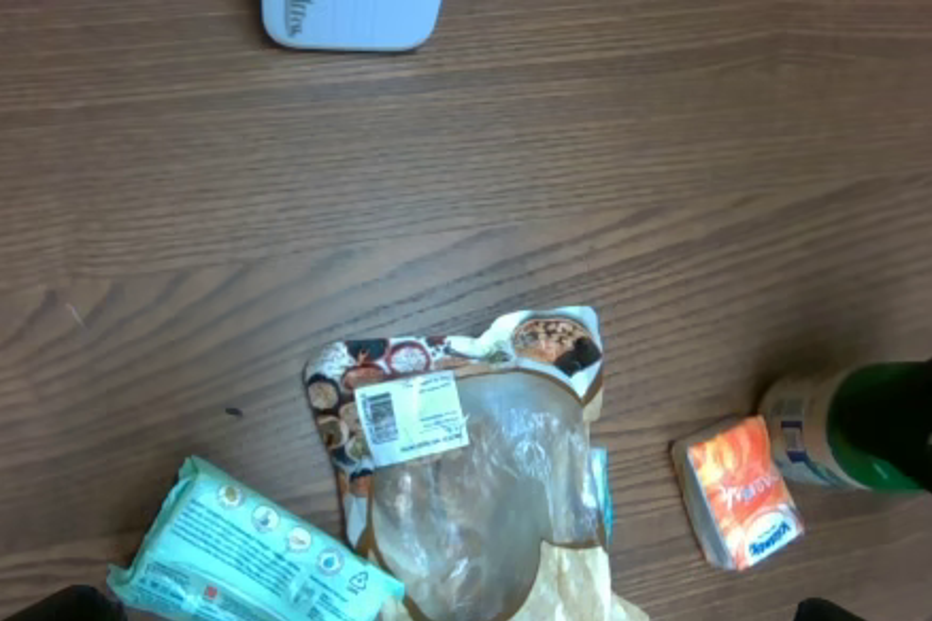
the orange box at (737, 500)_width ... 2.3 inches.
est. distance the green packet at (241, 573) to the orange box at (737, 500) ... 10.4 inches.
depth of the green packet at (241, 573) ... 12.6 inches.
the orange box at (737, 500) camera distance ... 15.0 inches.
